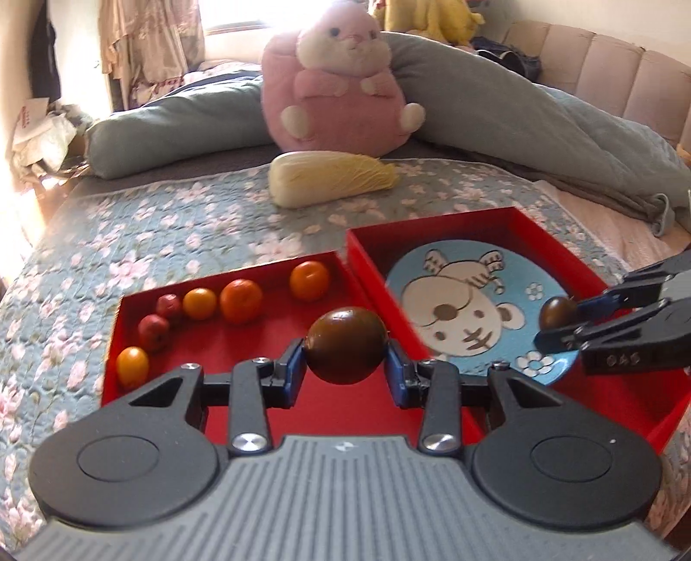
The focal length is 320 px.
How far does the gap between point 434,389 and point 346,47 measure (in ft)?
1.978

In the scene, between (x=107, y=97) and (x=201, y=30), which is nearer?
(x=107, y=97)

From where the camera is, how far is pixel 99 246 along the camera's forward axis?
383 millimetres

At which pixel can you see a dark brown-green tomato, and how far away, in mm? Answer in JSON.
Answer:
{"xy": [346, 345], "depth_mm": 135}

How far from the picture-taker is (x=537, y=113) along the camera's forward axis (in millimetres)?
603

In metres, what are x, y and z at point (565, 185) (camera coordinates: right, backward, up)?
(0.516, -0.608, 0.202)

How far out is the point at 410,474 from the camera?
4.7 centimetres

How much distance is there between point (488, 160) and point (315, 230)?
0.504 m

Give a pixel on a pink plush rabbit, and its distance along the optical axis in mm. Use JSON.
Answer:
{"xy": [341, 82], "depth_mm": 529}

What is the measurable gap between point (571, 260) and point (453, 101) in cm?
51.3

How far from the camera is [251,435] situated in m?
0.060

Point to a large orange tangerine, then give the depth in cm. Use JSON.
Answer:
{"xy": [241, 301], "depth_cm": 28.2}

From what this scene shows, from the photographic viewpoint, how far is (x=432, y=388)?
0.088 m

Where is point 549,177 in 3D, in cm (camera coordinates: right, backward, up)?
(47.8, -62.7, 22.2)

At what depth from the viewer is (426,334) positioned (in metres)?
0.288

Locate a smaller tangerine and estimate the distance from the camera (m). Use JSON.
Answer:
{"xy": [309, 281], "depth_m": 0.308}

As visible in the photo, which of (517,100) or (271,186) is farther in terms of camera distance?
(517,100)

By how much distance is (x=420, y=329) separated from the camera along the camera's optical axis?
0.292m

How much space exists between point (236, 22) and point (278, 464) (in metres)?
2.540

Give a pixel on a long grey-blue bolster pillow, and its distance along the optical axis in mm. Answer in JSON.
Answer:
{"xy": [173, 125], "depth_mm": 568}

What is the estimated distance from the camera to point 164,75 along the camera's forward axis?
156.6cm

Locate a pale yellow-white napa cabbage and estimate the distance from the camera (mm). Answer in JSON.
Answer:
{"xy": [333, 177], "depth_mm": 455}

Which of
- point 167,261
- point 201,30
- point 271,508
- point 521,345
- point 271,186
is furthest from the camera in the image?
point 201,30
